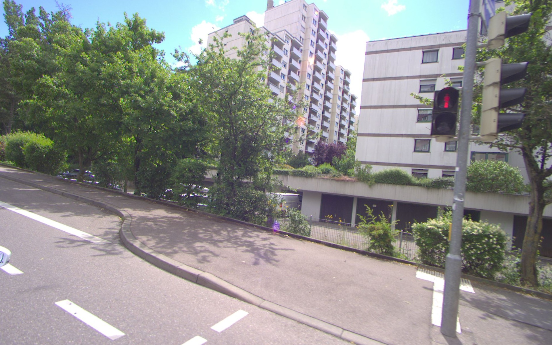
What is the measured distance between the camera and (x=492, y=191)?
56.2ft

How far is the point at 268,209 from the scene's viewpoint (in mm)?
8626

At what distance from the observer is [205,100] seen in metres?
8.15

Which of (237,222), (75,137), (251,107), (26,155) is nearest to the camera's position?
(251,107)

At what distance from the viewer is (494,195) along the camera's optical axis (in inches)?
662

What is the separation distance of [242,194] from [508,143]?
6510 mm

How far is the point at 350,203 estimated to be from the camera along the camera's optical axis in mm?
21320

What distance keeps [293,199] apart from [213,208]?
15.0 metres

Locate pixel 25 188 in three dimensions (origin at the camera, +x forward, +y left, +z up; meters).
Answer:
(10.51, 9.34, -0.28)

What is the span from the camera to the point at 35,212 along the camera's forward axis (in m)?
6.79

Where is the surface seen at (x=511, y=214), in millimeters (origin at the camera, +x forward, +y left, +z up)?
(17047, -14089, -1992)

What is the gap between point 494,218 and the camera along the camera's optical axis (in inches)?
686

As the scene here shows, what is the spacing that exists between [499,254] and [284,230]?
15.7 feet

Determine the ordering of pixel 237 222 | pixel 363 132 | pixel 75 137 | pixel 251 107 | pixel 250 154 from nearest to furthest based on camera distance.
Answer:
pixel 251 107 < pixel 237 222 < pixel 250 154 < pixel 75 137 < pixel 363 132

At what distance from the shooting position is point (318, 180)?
21.5 m

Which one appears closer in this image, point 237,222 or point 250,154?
point 237,222

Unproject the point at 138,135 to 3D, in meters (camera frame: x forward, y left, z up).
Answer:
(12.33, 6.03, 1.88)

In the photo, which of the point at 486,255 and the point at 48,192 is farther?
the point at 48,192

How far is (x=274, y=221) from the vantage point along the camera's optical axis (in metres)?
8.57

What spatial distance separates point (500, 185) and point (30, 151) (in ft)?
87.1

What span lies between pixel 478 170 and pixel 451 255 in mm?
14356

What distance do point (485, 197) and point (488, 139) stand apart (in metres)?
17.2

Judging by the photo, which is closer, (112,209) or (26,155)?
(112,209)
